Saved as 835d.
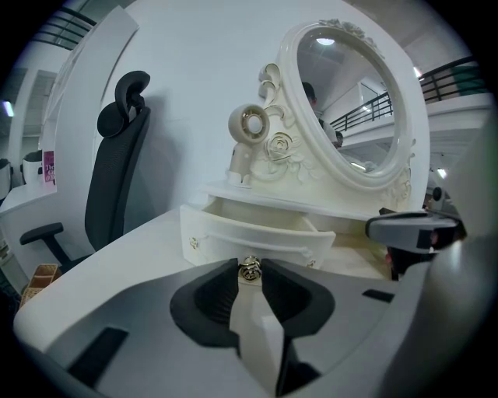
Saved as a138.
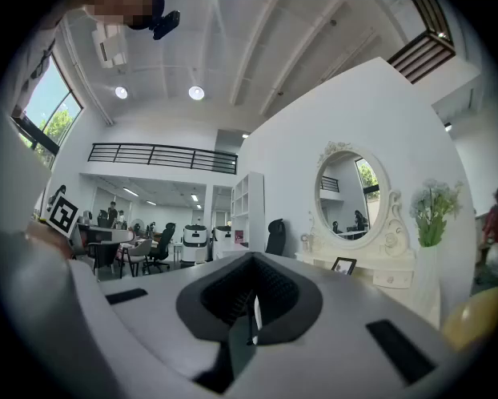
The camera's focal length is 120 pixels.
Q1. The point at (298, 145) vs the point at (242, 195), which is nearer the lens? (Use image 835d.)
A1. The point at (242, 195).

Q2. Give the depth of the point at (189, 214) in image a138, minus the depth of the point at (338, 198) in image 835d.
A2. 499.6 cm.

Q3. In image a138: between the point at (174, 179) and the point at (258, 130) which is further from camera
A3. The point at (174, 179).

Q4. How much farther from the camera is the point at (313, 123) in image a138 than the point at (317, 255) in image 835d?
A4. 80.1 cm.

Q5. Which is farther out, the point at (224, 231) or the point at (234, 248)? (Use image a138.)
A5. The point at (224, 231).

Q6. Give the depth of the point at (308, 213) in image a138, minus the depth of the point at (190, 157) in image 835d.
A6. 65.2 cm.

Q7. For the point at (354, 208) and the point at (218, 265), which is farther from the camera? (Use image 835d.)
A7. The point at (354, 208).

